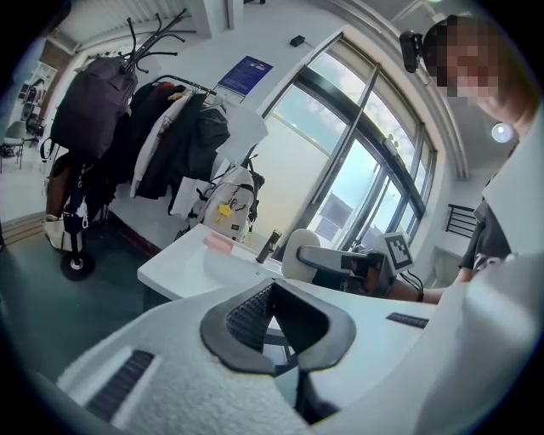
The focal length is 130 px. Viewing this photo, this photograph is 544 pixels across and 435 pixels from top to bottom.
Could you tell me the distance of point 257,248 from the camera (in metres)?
1.459

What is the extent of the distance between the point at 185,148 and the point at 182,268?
82.0cm

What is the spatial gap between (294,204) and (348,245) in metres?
0.998

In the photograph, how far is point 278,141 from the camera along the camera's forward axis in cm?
127.7

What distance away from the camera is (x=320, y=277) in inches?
7.13

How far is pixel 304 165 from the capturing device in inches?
54.13

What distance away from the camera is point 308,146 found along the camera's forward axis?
1343mm

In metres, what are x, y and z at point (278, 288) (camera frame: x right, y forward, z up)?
(0.005, 0.092, -0.057)

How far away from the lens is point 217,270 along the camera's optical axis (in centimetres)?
49.4

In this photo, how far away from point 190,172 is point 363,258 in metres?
0.978

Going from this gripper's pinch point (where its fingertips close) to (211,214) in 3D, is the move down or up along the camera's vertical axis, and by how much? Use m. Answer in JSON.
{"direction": "up", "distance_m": 0.060}

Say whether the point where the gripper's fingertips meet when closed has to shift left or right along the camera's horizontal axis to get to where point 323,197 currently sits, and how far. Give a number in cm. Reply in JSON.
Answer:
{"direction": "right", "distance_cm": 59.3}

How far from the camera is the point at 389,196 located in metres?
1.650

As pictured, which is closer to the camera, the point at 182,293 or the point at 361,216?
the point at 182,293

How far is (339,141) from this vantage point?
54.39 inches

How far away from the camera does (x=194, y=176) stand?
2.552 ft

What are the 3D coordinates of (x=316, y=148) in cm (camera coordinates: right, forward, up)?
(52.4, 136.3, 79.5)

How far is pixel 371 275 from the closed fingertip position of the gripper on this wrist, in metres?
0.133

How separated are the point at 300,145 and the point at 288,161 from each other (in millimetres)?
245

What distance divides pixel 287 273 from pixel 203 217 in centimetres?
62.9

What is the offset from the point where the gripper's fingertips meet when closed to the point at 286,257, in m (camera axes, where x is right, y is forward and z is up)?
(0.014, 0.081, -0.010)

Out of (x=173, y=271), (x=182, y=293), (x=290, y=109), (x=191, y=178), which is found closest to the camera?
(x=182, y=293)

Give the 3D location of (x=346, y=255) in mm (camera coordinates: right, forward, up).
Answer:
(101, 156, -54)

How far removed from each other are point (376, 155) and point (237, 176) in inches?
78.61

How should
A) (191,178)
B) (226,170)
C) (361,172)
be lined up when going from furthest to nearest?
1. (361,172)
2. (226,170)
3. (191,178)

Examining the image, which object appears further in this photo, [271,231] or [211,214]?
[271,231]

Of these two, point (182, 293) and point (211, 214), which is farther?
point (211, 214)
